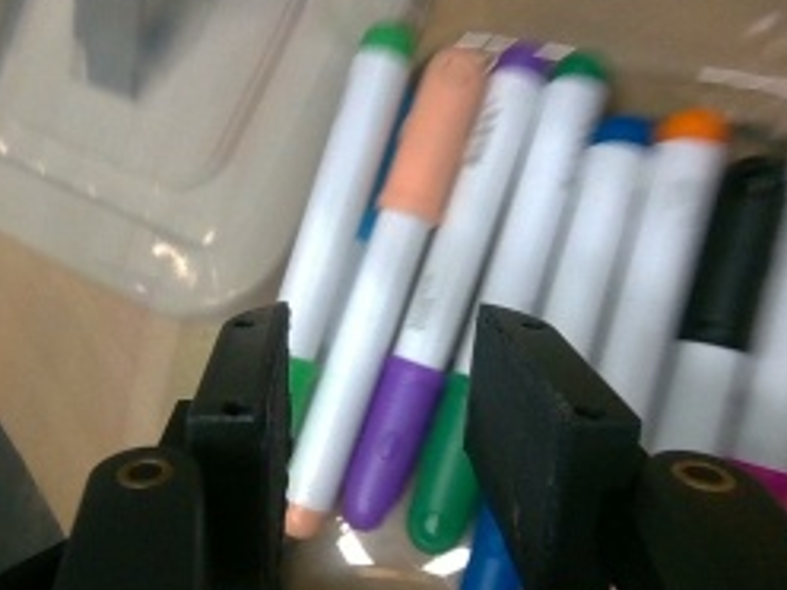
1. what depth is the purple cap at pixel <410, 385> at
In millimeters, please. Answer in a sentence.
The distance between the lens and the purple cap at pixel <410, 385> is 181 millimeters.
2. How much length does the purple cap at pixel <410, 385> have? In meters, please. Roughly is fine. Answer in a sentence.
Taking its longest dimension, the purple cap at pixel <410, 385> measures about 0.05 meters.
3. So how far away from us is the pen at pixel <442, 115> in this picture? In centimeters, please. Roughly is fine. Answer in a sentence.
The range from the camera to the pen at pixel <442, 115> is 18 centimeters.
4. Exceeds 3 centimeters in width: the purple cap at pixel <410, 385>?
nope
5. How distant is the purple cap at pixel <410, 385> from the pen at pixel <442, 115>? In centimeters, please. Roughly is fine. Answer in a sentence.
The 3D distance between the pen at pixel <442, 115> and the purple cap at pixel <410, 385> comes to 7 centimeters.
